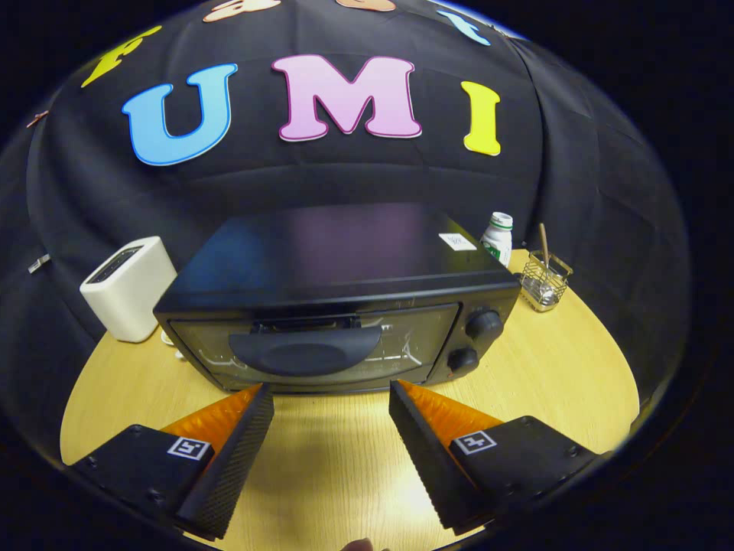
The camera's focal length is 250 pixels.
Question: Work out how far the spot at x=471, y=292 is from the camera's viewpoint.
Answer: approx. 178 mm

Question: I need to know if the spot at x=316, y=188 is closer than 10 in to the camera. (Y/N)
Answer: N

